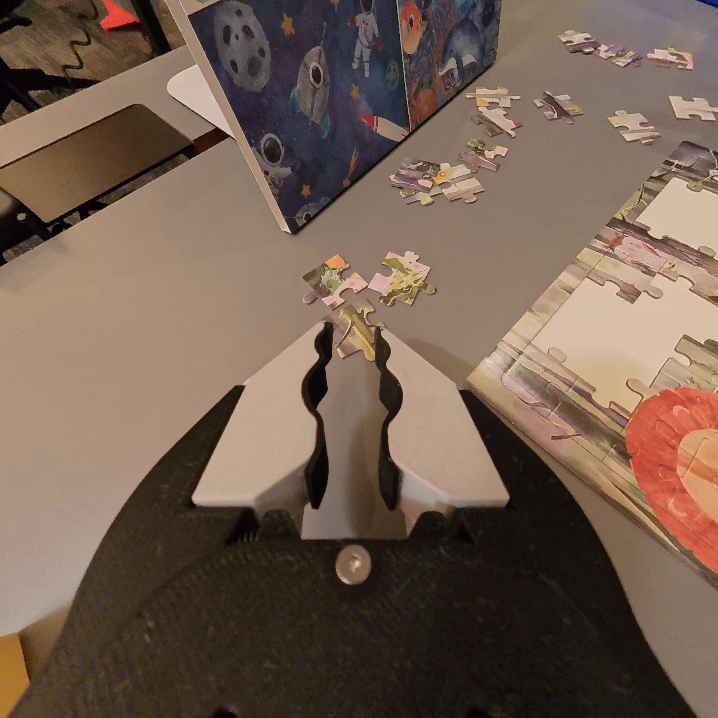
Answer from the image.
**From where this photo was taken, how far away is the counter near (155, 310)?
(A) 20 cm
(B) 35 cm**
A

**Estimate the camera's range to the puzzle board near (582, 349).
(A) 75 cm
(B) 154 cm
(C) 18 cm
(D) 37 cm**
C

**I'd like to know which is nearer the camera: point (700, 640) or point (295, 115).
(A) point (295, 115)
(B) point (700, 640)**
B

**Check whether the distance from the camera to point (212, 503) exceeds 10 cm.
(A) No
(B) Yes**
A

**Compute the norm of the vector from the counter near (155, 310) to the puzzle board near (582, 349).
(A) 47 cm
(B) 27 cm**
B

